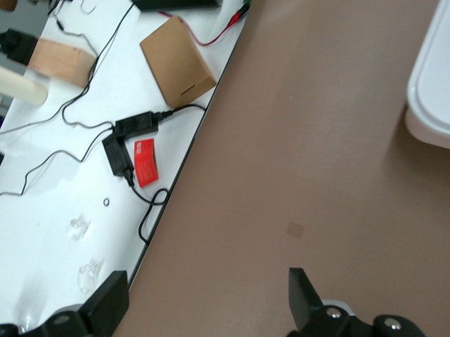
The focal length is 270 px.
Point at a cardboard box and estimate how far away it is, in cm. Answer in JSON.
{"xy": [177, 60], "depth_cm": 62.3}
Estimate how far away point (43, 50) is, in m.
0.808
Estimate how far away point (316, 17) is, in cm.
57.0
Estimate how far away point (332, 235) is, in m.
0.496
